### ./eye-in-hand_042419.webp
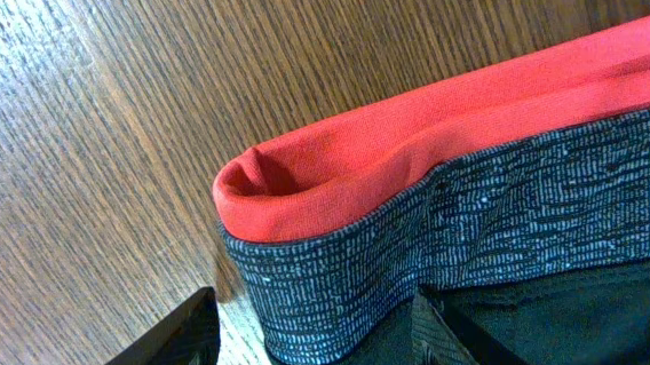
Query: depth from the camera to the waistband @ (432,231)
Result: Around 3.3 in.
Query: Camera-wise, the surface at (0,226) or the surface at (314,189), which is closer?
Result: The surface at (314,189) is in front.
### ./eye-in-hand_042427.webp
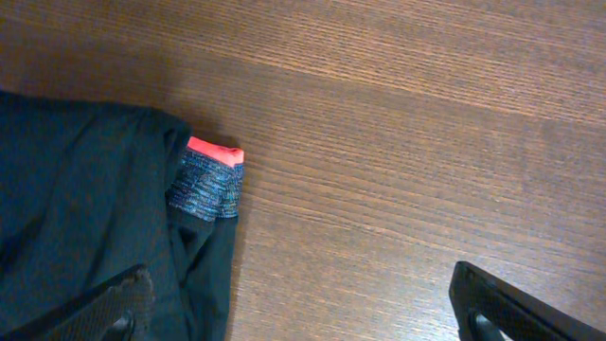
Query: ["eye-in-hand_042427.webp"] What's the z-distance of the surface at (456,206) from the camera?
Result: Its depth is about 8.6 in.
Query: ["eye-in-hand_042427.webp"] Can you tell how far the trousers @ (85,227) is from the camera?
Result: Roughly 7.3 in.
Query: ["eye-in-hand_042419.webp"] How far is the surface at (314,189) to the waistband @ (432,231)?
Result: My estimate is 1.3 in.
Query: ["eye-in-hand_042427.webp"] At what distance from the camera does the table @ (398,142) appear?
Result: It's about 8.7 in away.
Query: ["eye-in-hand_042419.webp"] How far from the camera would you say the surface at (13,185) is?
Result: Roughly 3.7 in.
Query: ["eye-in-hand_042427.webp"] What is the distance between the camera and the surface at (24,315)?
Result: 7.7 in from the camera.
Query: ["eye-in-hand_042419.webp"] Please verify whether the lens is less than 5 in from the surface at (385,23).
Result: Yep.
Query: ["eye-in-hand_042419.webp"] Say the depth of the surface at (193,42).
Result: Roughly 3.4 in from the viewpoint.
